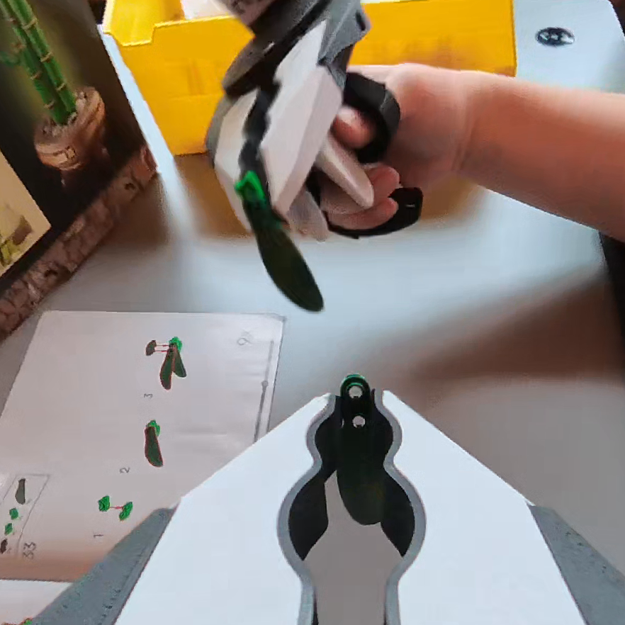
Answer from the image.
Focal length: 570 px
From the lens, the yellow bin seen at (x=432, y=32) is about 0.461 meters away.
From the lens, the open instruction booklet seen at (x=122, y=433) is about 0.359 meters away.
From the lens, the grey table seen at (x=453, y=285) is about 0.409 meters away.
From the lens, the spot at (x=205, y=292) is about 0.433 meters away.
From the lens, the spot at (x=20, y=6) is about 0.401 meters away.
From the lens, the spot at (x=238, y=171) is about 0.244 meters away.
